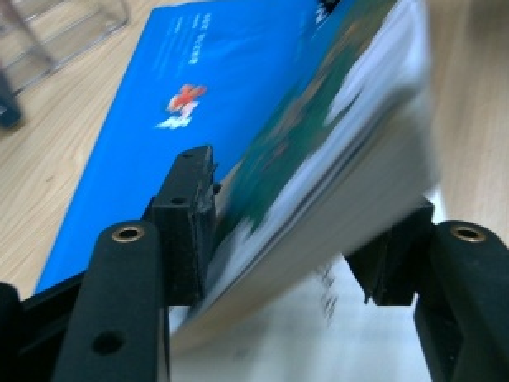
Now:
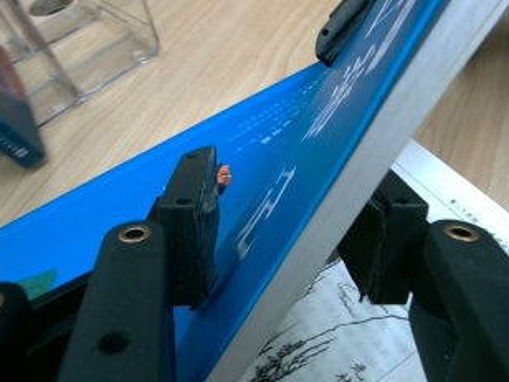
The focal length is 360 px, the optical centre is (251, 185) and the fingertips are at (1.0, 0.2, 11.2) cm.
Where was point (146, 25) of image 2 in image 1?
out of view
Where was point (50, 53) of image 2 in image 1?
[27, 29]
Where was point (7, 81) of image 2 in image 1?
out of view
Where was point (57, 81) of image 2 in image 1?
[32, 54]
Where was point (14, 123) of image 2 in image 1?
out of view
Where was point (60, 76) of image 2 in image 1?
[35, 49]
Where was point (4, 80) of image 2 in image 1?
out of view
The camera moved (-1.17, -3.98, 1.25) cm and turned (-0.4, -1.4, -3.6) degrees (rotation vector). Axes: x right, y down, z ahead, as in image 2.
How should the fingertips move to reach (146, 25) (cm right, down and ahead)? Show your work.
In image 1: out of view, so can't triangulate
Depth by eye ≈ 29.2 cm
Right of the camera = (x - centre x) · depth / focal length = (146 - 251) · 29.2 / 360 = -8.5 cm
Down from the camera = (y - centre y) · depth / focal length = (25 - 185) · 29.2 / 360 = -13.0 cm
From the fingertips = (right, down, depth) - fingertips = (-8.5, -13.0, 29.2) - (1.0, 0.2, 11.2) = (-9.5, -13.2, 18.0) cm
If I closed now, would that point be between the fingertips? no
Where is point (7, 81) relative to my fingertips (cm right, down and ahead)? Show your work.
In image 1: out of view, so can't triangulate
Depth by eye ≈ 26.9 cm
Right of the camera ≈ -18.4 cm
Down from the camera ≈ -7.9 cm
From the fingertips = (right, down, depth) - fingertips = (-18.4, -7.9, 26.9) - (1.0, 0.2, 11.2) = (-19.4, -8.1, 15.7) cm
If I closed now, would that point be between the fingertips? no
